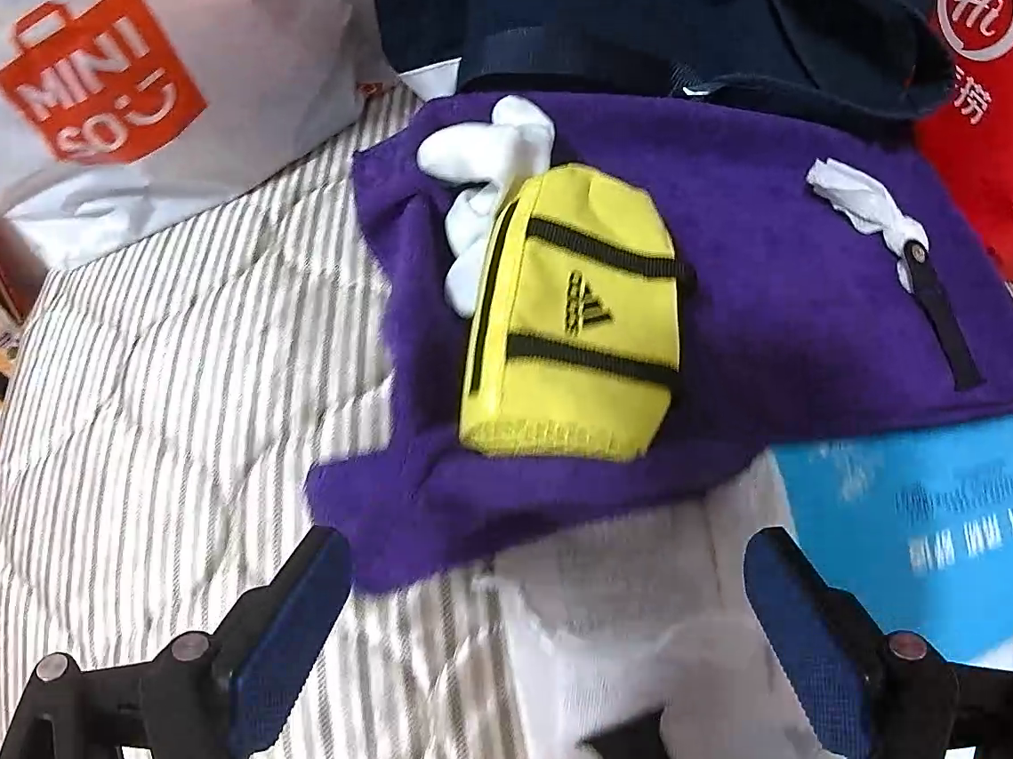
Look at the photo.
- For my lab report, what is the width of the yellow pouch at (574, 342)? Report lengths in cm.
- 7.1 cm
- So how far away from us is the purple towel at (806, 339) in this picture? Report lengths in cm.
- 24.0 cm
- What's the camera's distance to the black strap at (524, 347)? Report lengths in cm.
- 16.7 cm
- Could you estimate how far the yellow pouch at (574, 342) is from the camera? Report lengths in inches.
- 6.9 in
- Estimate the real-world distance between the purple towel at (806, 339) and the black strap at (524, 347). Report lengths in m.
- 0.150 m
